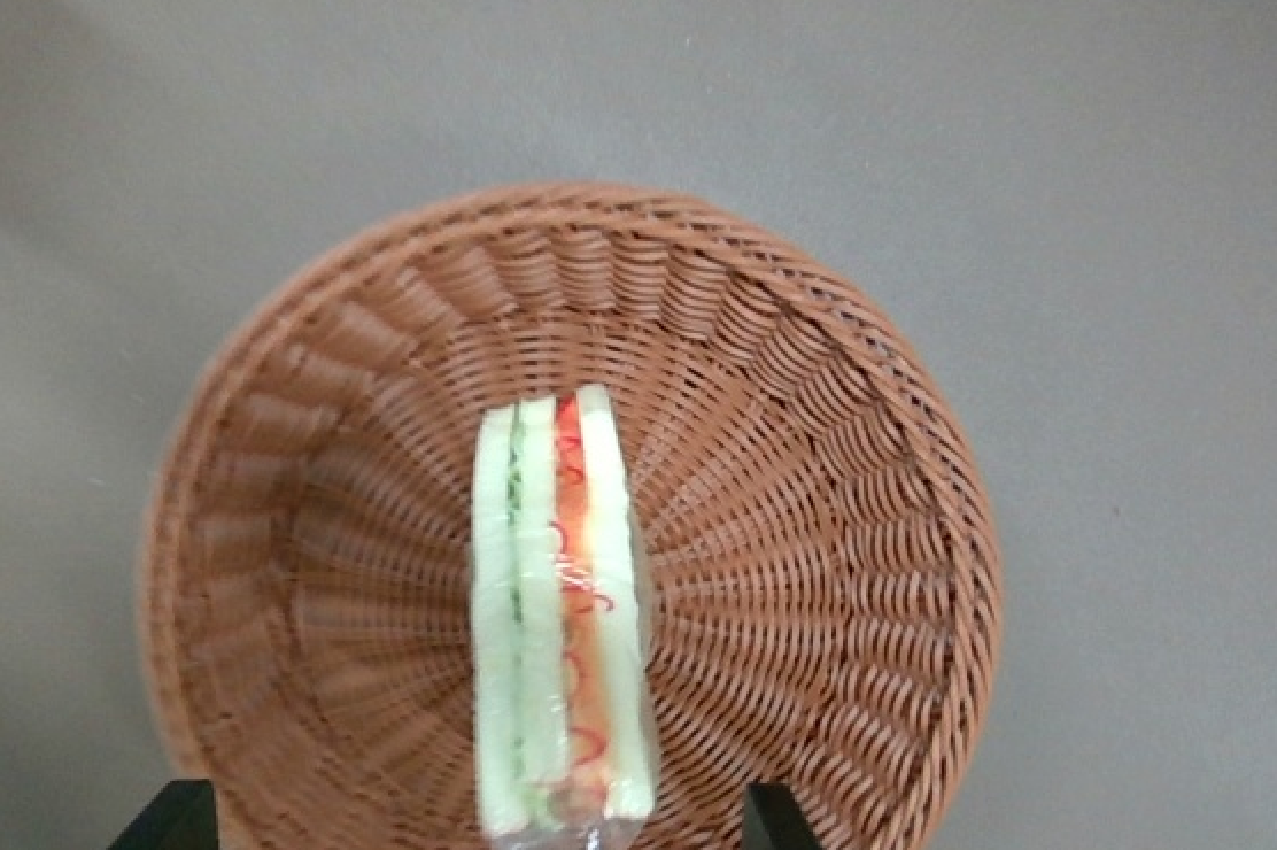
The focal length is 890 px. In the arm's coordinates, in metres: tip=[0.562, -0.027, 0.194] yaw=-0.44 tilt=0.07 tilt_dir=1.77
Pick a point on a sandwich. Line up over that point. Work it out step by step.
Sandwich: at (559, 637)
Going straight down, the gripper lands at: (519, 666)
Error right in the image ≈ 0.011 m
Error up in the image ≈ 0.007 m
Image right, in the arm's axes = (cos(yaw), sin(yaw)) = (cos(-0.44), sin(-0.44)) = (0.905, -0.426)
Image up, in the arm's axes = (-sin(yaw), cos(yaw)) = (0.426, 0.905)
Move = error right * image right + error up * image up = 0.011 * (0.905, -0.426) + 0.007 * (0.426, 0.905) = (0.013, 0.002) m
Target = tip + move = (0.562, -0.027) + (0.013, 0.002) = (0.575, -0.025) m
Distance to move = sqrt(0.013^2 + 0.002^2) = 0.013 m
Lined up before moving (within 0.02 m)? 0.013 < 0.02, so yes
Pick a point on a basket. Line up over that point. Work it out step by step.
Basket: at (825, 476)
Going straight down, the gripper lands at: (519, 666)
Error right in the image ≈ 0.110 m
Error up in the image ≈ 0.044 m
Image right, in the arm's axes = (cos(yaw), sin(yaw)) = (cos(-0.44), sin(-0.44)) = (0.905, -0.426)
Image up, in the arm's axes = (-sin(yaw), cos(yaw)) = (0.426, 0.905)
Move = error right * image right + error up * image up = 0.110 * (0.905, -0.426) + 0.044 * (0.426, 0.905) = (0.118, -0.007) m
Target = tip + move = (0.562, -0.027) + (0.118, -0.007) = (0.680, -0.034) m
Distance to move = sqrt(0.118^2 + (-0.007)^2) = 0.118 m
Lined up before moving (within 0.02 m)? 0.118 >= 0.02, so no
